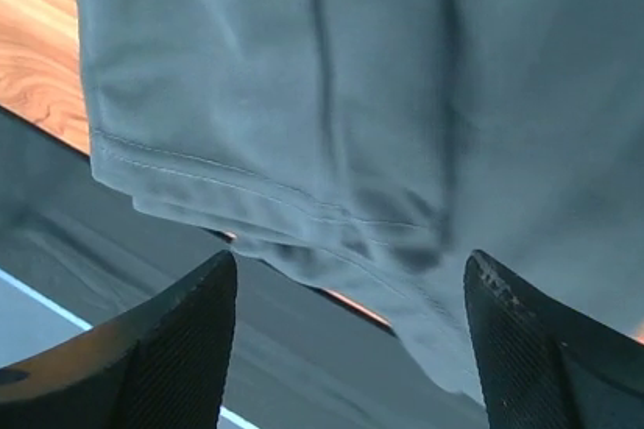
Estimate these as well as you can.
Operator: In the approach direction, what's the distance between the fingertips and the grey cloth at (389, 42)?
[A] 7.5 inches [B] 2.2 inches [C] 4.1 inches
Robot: [B]
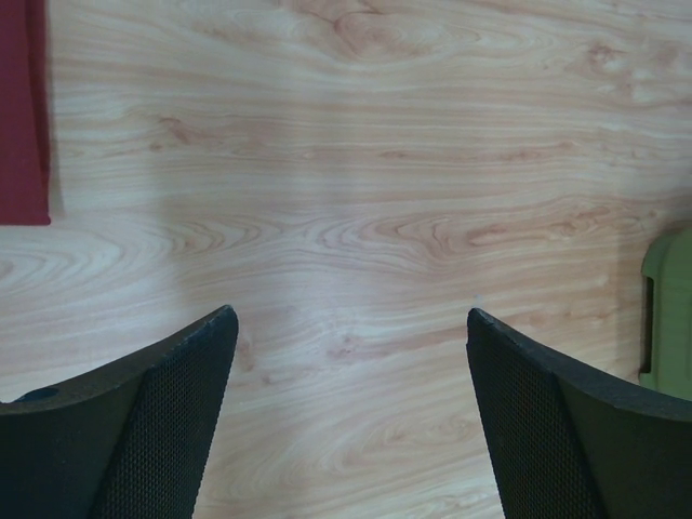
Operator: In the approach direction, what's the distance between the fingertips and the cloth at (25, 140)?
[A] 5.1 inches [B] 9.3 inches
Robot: [A]
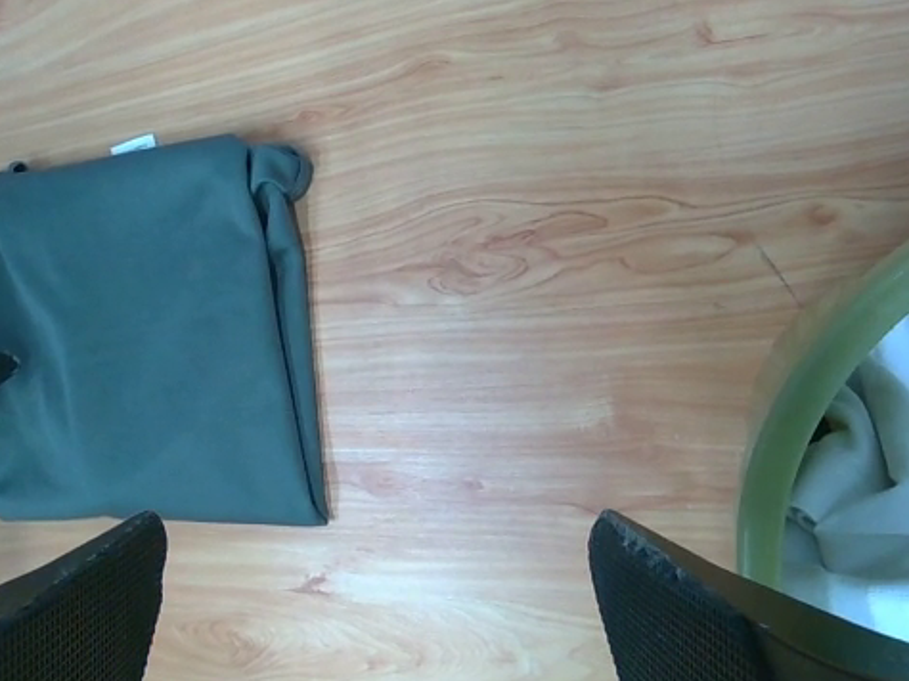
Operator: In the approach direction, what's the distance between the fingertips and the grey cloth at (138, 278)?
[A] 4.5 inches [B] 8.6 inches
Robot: [B]
